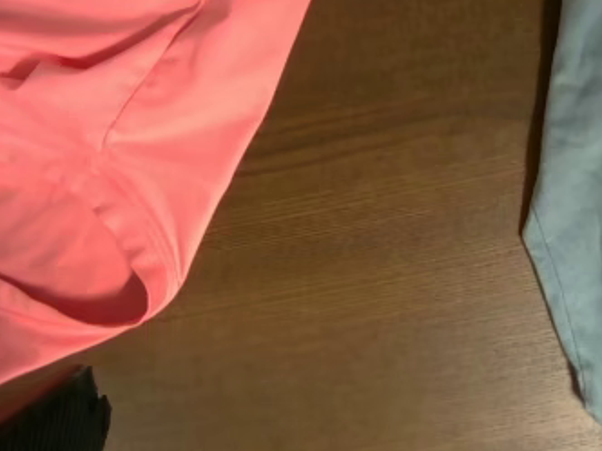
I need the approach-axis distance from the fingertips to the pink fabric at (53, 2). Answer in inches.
9.4 inches

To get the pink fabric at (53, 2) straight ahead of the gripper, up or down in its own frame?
up

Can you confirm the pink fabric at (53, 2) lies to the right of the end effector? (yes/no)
no

